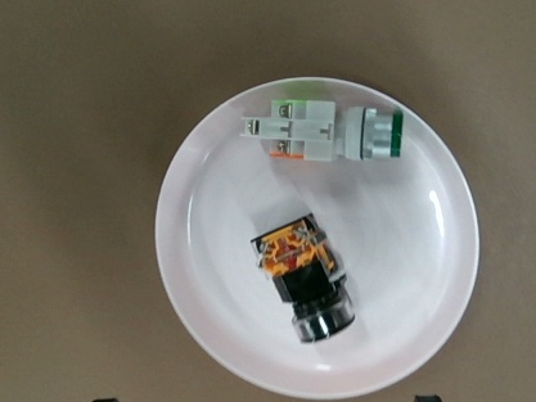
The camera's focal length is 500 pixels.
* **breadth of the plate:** 18cm.
